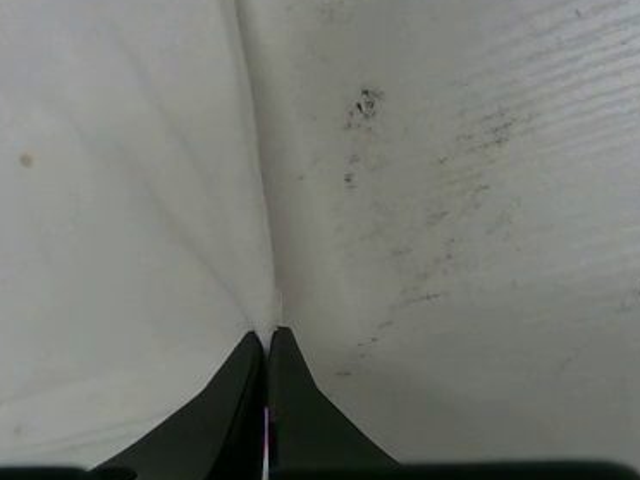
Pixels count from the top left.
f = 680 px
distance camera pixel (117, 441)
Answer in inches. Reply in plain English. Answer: 8.0 inches or so.
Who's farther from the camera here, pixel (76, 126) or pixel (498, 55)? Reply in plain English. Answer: Pixel (76, 126) lies farther out.
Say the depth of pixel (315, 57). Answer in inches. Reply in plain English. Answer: Its depth is about 6.7 inches.
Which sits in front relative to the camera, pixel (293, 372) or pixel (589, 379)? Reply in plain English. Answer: I'd say pixel (293, 372).
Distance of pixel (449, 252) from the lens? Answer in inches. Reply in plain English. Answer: Somewhere near 6.2 inches.
